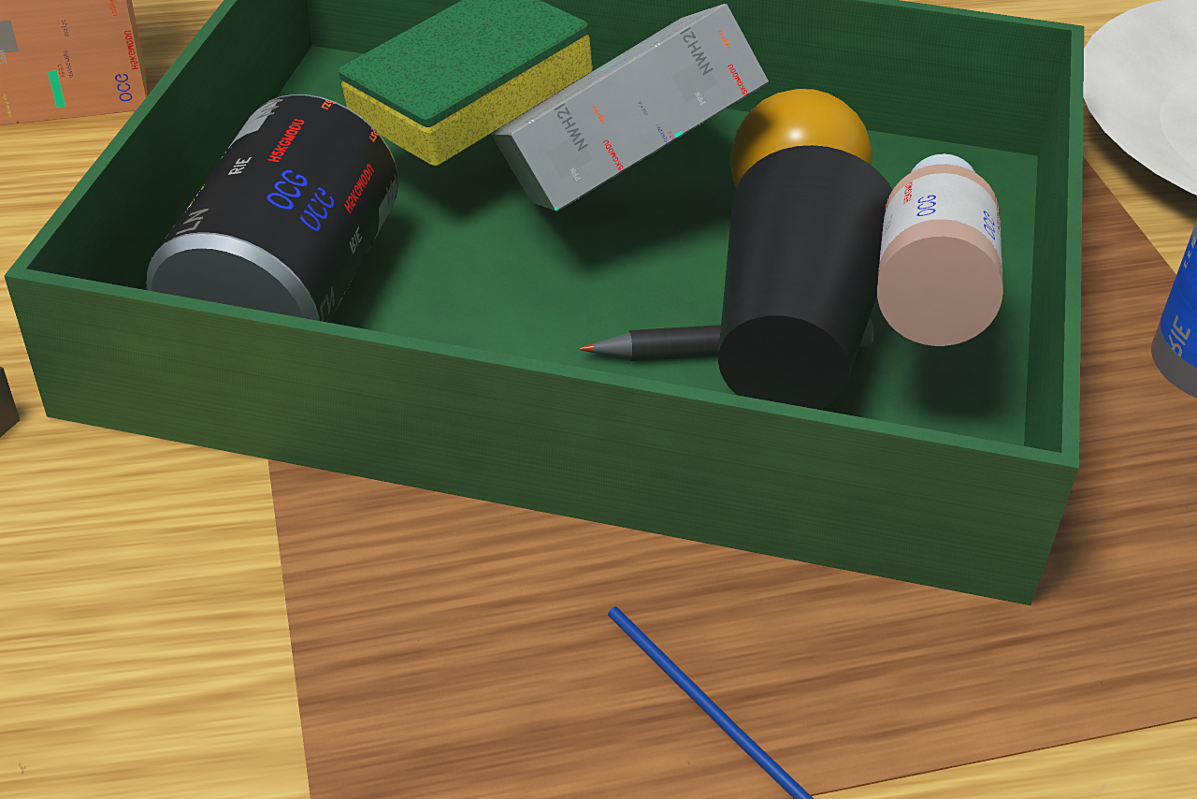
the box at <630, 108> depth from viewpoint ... 66.9 cm
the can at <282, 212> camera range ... 62.9 cm
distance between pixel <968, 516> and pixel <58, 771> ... 32.8 cm
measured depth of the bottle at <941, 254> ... 58.4 cm
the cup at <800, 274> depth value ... 61.4 cm
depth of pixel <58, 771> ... 52.7 cm
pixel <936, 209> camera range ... 60.1 cm
